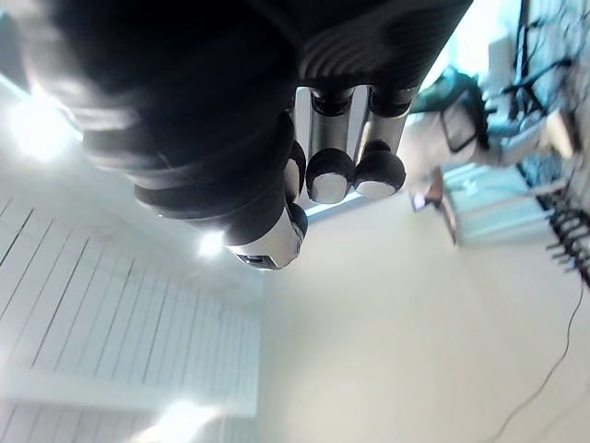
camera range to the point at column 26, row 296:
1.35 meters
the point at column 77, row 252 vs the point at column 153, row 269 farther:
The point at column 153, row 269
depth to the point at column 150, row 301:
1.88 meters
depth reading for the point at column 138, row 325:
1.78 meters
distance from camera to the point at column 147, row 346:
1.79 meters
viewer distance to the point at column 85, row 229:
1.63 meters
